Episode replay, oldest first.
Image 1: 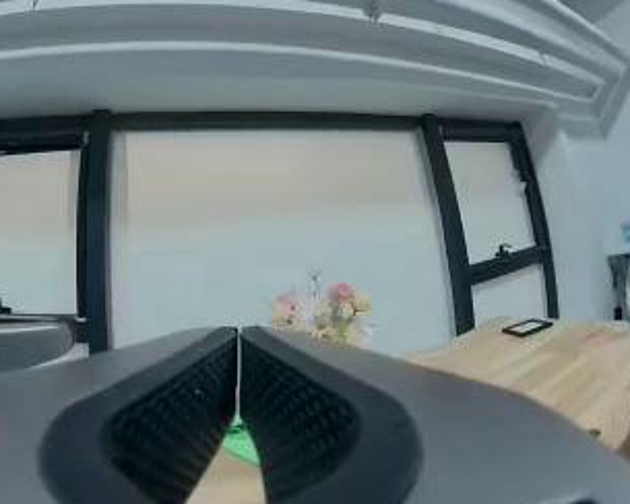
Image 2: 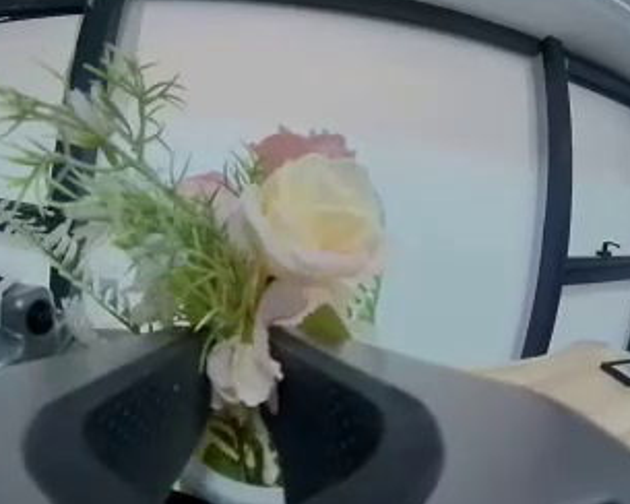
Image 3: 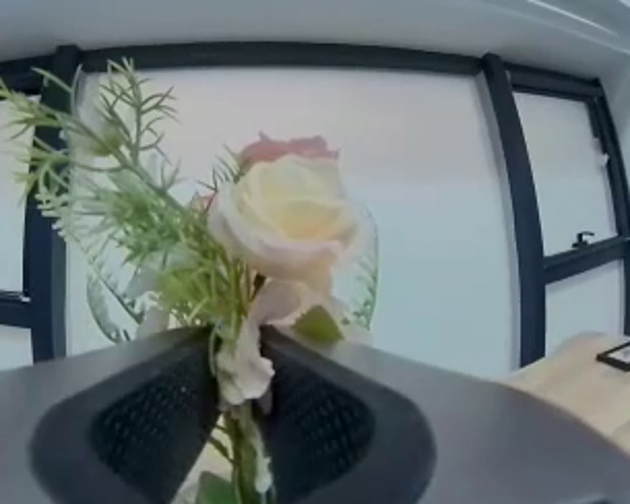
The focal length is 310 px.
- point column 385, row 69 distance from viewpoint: 1.09 m
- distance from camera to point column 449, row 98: 1.18 m
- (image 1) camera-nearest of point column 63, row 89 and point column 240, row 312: point column 63, row 89
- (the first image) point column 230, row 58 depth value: 0.99 m
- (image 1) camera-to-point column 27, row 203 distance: 0.92 m
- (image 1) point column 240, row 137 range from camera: 1.34 m
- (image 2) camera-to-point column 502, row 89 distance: 1.06 m
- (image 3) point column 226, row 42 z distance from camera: 0.88 m
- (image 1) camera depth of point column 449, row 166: 1.70 m
